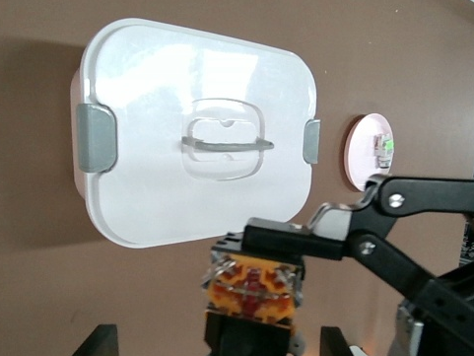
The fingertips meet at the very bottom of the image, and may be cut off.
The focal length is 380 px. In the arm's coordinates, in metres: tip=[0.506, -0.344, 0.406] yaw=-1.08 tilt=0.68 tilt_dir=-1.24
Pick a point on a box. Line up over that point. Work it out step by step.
Box: at (195, 157)
Spot straight below the gripper: (218, 349)
Error right in the image ≈ 0.153 m, after correcting for the viewing angle (in raw pixels, the point is left of the landing spot)
Error up in the image ≈ 0.063 m
Image right, in the arm's axes = (cos(yaw), sin(yaw)) = (cos(-1.08), sin(-1.08)) = (0.471, -0.882)
Image up, in the arm's axes = (-sin(yaw), cos(yaw)) = (0.882, 0.471)
Move = error right × image right + error up × image up = 0.153 × (0.471, -0.882) + 0.063 × (0.882, 0.471) = (0.128, -0.105) m
Goal = tip + move = (0.506, -0.344) + (0.128, -0.105) = (0.634, -0.449) m
Length of the move = √(0.128² + (-0.105)²) = 0.166 m
Already lined up (within 0.02 m)? 0.166 ≥ 0.02, so no
